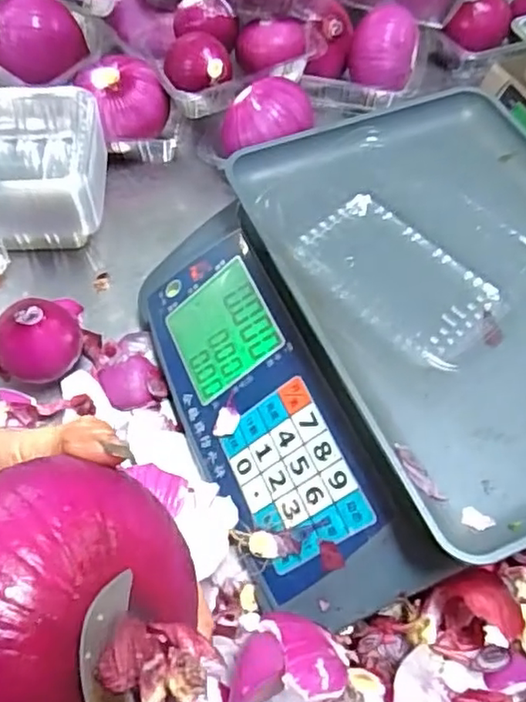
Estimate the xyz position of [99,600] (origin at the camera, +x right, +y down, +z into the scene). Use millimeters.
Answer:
(-49, 74, 177)

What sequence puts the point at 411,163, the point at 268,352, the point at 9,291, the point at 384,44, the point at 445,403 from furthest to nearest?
the point at 384,44, the point at 9,291, the point at 411,163, the point at 268,352, the point at 445,403

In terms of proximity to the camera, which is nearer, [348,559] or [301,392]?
[348,559]

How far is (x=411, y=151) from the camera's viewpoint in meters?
0.510

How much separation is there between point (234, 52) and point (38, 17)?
0.649 ft

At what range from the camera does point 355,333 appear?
413mm

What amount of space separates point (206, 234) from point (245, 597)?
29.0 centimetres

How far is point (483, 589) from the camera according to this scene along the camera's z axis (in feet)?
1.277

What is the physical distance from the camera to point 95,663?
0.564 ft

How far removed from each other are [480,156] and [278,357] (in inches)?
9.48

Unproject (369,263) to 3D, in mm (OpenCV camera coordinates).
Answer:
(76, -63, 441)

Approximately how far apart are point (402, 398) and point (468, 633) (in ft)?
0.561

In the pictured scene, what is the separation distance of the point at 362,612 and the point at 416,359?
16.4 cm

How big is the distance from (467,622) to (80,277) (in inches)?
17.38

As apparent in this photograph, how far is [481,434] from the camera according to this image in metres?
0.380

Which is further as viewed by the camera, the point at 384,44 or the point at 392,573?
the point at 384,44

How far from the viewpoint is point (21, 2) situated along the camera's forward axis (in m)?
0.569

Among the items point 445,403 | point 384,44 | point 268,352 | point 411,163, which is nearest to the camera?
point 445,403

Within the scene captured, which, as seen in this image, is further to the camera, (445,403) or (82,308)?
(82,308)

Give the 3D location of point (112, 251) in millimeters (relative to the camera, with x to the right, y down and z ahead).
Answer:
(-149, -98, 597)

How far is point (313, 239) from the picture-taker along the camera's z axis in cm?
45.0

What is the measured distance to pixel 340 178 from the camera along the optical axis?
492 mm

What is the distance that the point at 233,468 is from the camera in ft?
1.456
